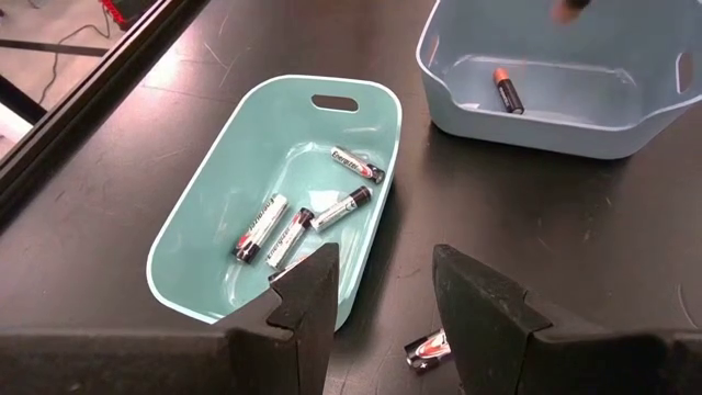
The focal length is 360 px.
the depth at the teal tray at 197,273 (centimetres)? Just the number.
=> 20.1
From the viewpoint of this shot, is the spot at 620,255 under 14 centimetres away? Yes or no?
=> No.
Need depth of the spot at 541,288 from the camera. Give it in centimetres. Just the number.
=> 19.4
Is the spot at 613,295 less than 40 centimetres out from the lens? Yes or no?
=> Yes.
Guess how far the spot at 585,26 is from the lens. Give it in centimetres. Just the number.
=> 23.9
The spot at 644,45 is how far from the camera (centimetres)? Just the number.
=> 22.7
